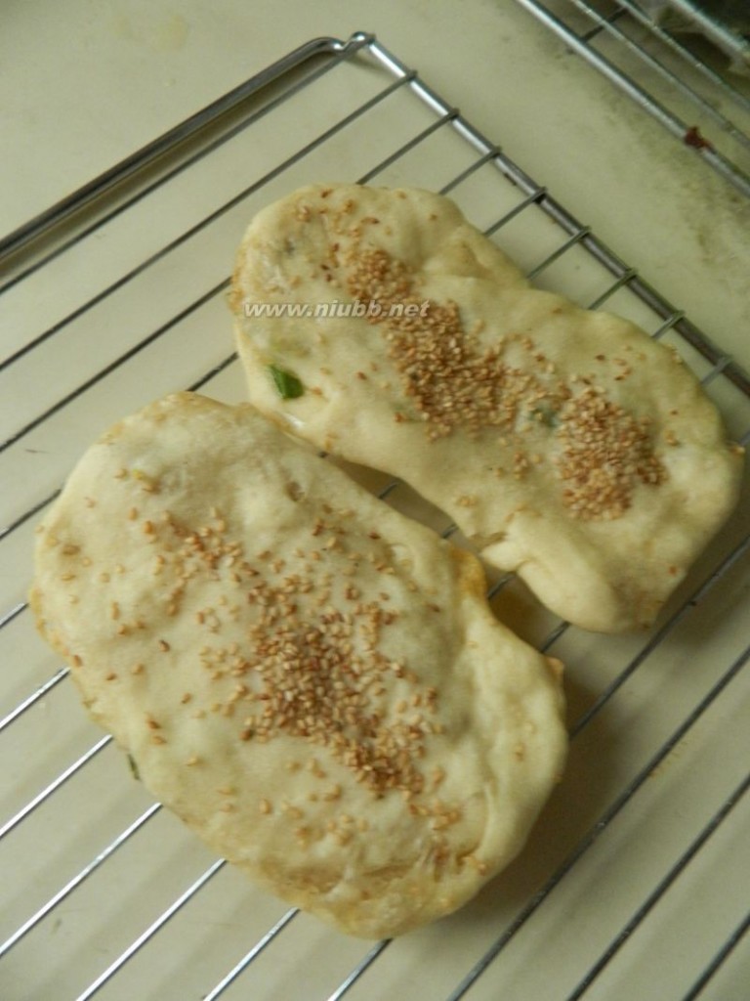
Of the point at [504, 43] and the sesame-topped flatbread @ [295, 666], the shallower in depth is the sesame-topped flatbread @ [295, 666].
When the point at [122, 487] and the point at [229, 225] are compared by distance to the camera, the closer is the point at [122, 487].
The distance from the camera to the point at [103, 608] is 35.5cm.
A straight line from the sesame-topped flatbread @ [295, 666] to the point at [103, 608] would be 4.9cm long.
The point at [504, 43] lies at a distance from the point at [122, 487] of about 20.5cm.
